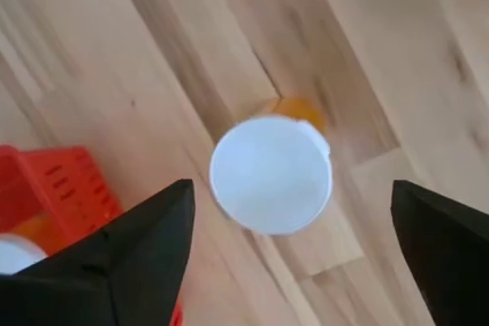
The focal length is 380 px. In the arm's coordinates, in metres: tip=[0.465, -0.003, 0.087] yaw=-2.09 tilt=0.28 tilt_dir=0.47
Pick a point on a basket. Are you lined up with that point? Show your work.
Basket: at (17, 186)
Where the gripper would land: (309, 167)
Error right in the picture ≈ -0.189 m
Error up in the picture ≈ -0.042 m
Picture right, in the arm's axes = (cos(yaw), sin(yaw)) = (cos(-2.09), sin(-2.09)) = (-0.496, -0.868)
Picture up, in the arm's axes = (-sin(yaw), cos(yaw)) = (0.868, -0.496)
Move = error right · picture right + error up · picture up = -0.189 · (-0.496, -0.868) + (-0.042) · (0.868, -0.496) = (0.057, 0.185) m
Goal = tip + move = (0.465, -0.003) + (0.057, 0.185) = (0.522, 0.182) m
Length of the move = √(0.057² + 0.185²) = 0.194 m
Lined up (within 0.02 m)? 0.194 ≥ 0.02, so no
